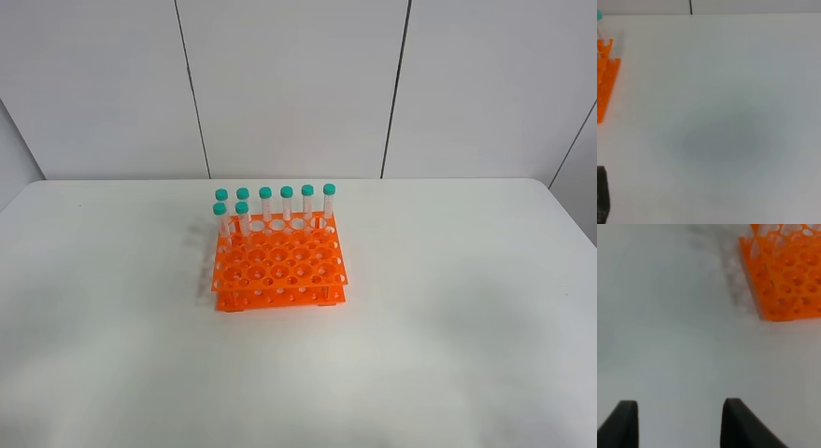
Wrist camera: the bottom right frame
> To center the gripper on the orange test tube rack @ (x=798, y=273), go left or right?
Right.
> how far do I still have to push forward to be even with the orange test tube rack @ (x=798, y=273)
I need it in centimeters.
39 centimeters.
